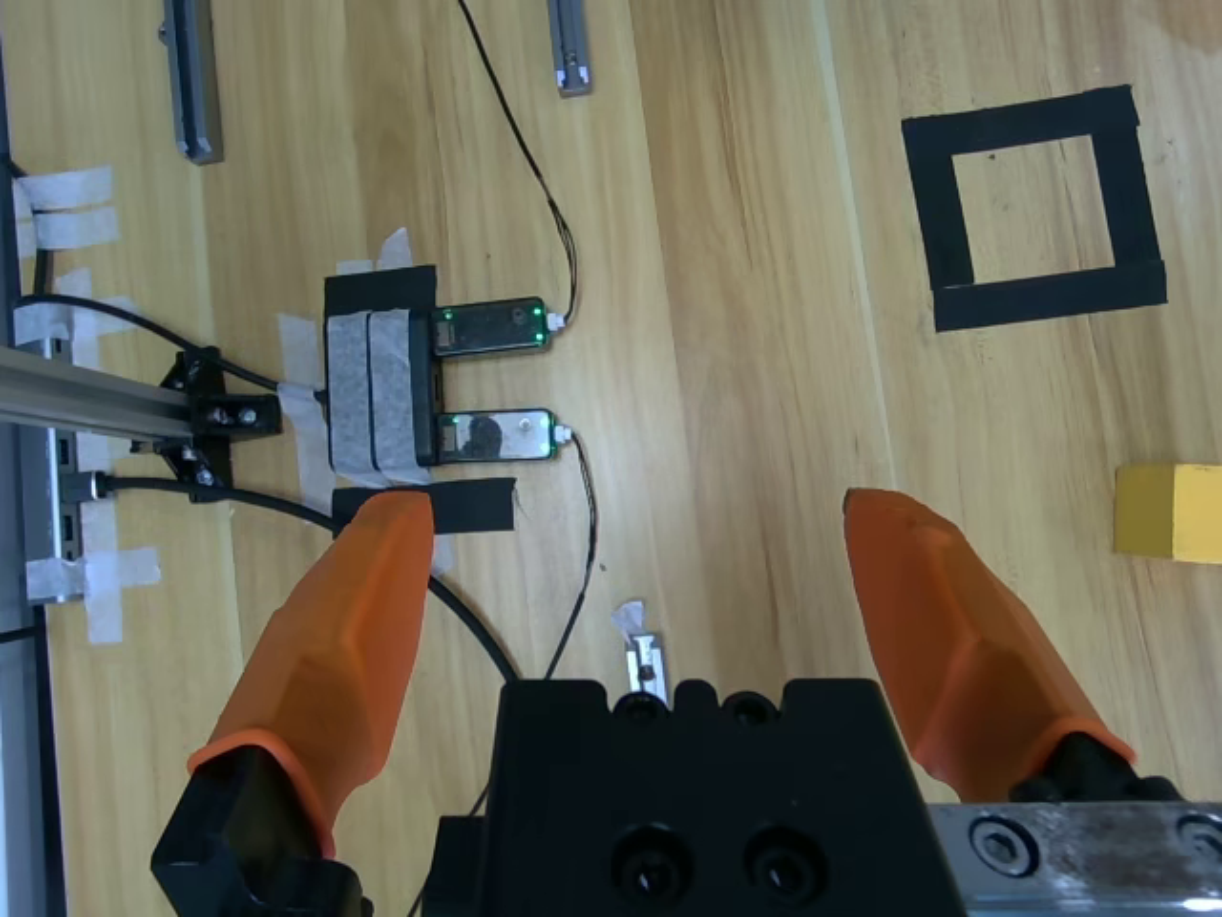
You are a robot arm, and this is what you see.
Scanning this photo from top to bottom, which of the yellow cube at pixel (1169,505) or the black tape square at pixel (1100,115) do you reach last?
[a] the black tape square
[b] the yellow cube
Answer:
b
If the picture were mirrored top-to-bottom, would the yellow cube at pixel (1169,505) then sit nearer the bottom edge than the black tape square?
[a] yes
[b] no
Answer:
b
